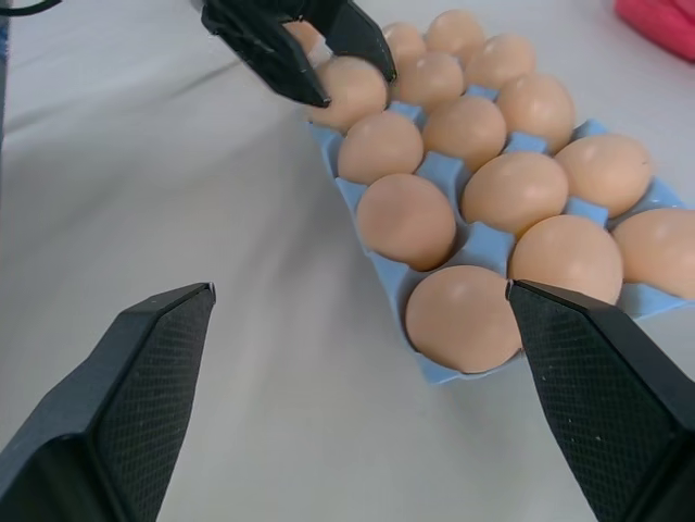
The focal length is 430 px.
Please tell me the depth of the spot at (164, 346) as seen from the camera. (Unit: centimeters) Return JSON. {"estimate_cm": 7.4}
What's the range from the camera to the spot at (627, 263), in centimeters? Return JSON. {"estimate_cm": 17.1}
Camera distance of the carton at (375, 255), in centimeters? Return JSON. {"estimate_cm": 17.2}
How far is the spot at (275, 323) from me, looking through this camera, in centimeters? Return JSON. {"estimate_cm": 19.3}
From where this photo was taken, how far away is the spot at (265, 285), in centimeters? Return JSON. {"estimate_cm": 20.6}
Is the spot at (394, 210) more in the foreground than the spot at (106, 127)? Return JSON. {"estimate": true}
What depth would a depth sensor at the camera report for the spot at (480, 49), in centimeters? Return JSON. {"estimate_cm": 25.2}
